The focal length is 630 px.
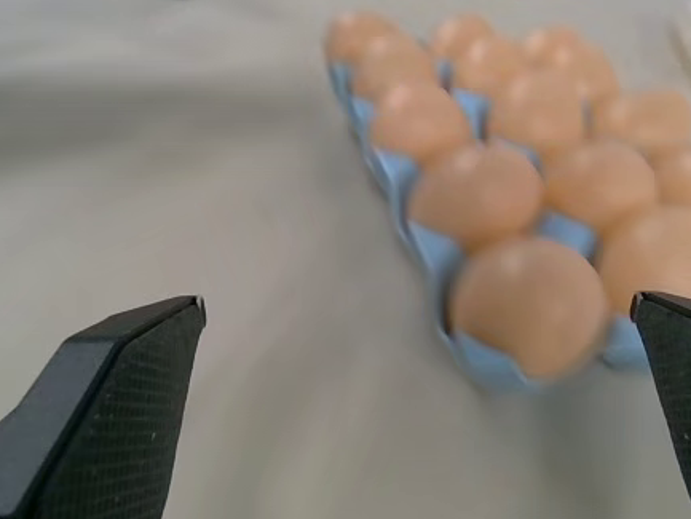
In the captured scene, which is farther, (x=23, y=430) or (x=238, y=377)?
(x=238, y=377)

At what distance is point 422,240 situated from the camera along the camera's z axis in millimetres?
197

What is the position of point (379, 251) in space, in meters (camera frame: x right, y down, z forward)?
(0.013, -0.003, 0.243)

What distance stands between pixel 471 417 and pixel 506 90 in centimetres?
14.8

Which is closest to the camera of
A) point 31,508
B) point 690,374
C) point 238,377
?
point 31,508

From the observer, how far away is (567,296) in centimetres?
16.8

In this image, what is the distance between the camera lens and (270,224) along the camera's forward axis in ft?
0.822

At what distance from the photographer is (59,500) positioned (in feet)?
0.198

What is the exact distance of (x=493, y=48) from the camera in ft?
0.973

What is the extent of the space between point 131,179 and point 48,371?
20.9cm

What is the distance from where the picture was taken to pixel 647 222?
0.189m

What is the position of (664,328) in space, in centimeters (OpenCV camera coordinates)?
(4.7, 1.0, 9.0)

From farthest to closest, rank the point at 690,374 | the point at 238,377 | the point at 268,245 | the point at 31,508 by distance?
1. the point at 268,245
2. the point at 238,377
3. the point at 690,374
4. the point at 31,508

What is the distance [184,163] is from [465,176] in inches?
5.28

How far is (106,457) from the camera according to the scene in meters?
0.069

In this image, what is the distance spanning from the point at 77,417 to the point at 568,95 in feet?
0.792

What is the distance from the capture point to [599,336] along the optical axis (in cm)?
16.8

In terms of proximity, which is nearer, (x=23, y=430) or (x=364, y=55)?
(x=23, y=430)

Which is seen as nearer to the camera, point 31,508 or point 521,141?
point 31,508

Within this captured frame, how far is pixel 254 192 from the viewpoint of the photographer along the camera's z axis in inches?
10.56

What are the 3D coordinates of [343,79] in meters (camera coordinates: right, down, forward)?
(-0.001, -0.086, 0.302)

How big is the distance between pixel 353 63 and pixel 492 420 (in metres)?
0.186

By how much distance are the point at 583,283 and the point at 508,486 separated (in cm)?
5.8
